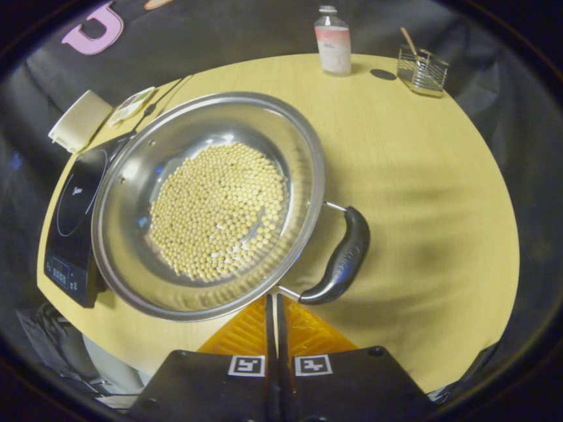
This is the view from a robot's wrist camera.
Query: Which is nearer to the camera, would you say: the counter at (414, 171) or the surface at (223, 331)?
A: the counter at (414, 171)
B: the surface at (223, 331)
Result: B
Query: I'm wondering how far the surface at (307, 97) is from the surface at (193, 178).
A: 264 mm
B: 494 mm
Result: A
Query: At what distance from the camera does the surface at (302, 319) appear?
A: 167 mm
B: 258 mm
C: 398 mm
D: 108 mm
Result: D
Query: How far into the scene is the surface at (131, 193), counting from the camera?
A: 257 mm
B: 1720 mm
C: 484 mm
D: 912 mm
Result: A
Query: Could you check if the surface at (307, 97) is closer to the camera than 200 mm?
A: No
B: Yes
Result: A
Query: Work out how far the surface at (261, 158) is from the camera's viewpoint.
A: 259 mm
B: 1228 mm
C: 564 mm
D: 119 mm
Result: A
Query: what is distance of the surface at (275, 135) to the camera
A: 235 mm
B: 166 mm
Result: A
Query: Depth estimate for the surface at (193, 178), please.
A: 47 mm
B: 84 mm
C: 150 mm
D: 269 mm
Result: D
